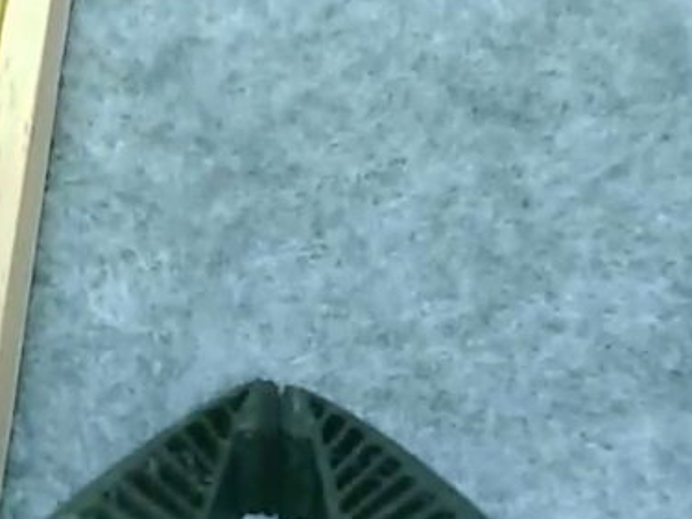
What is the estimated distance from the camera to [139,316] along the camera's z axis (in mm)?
152

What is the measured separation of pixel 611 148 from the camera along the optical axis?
5.97 inches

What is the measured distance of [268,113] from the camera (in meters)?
0.158

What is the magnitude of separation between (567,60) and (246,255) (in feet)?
0.231

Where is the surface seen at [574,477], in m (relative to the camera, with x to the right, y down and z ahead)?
(0.038, 0.036, 0.139)

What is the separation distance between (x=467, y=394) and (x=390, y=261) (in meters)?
0.027

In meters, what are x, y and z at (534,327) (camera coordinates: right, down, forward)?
(0.033, 0.012, 0.146)

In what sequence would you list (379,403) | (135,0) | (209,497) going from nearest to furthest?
(209,497), (379,403), (135,0)

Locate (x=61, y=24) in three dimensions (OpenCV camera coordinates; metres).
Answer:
(-0.056, -0.046, 0.163)

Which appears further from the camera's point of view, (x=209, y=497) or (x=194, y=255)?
(x=194, y=255)

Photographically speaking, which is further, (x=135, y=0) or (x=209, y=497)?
(x=135, y=0)

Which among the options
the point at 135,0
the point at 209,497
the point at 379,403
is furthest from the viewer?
the point at 135,0

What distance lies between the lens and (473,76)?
157mm

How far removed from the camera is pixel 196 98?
0.527 feet

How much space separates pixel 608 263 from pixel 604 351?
0.051 feet

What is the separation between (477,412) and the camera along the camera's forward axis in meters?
0.143

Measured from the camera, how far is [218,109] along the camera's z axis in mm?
160

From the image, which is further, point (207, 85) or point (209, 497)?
point (207, 85)

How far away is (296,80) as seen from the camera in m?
0.160

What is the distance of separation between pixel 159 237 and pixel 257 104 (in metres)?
0.032

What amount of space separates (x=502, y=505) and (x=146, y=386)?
65 millimetres

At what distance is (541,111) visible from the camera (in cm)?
15.5
